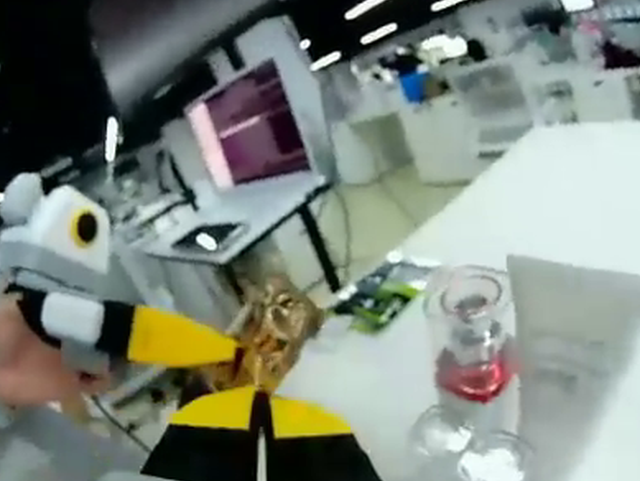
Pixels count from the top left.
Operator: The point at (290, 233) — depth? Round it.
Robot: Around 2.07 meters
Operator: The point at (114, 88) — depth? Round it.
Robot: Around 0.73 meters
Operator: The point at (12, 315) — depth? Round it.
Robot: Around 0.15 meters
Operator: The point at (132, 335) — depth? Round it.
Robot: Around 0.14 meters
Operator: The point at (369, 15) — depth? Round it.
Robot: Around 3.97 meters
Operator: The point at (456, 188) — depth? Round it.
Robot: Around 2.77 meters
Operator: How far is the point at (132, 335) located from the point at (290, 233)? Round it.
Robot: Around 1.94 meters
